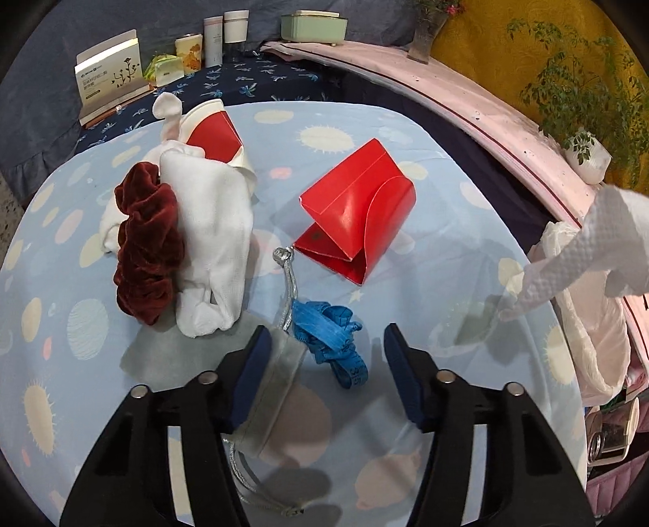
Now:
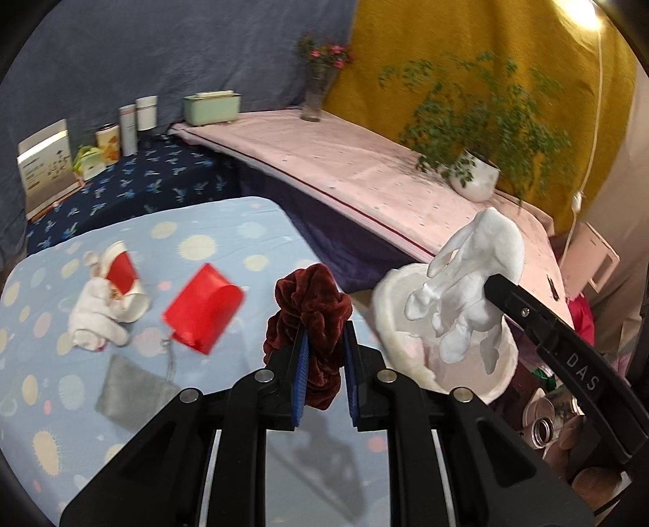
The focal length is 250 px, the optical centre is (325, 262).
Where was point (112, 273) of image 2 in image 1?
[199, 137]
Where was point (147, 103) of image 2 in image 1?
[236, 16]
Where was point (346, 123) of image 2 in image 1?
[454, 72]
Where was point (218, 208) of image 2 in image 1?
[345, 108]
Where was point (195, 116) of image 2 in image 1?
[296, 32]
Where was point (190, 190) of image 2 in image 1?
hidden
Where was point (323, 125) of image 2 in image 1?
[433, 68]
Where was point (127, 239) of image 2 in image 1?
hidden
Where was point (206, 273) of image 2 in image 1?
[375, 152]
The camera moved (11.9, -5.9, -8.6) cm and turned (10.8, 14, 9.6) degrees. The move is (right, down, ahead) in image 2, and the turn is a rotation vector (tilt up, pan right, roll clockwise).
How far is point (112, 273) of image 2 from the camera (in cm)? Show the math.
In image 1: (199, 137)
Lens distortion: too large to triangulate
Depth by eye ≈ 22.7 cm
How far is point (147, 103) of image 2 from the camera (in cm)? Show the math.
In image 1: (236, 16)
Lens distortion: too large to triangulate
Depth by eye ≈ 57.4 cm
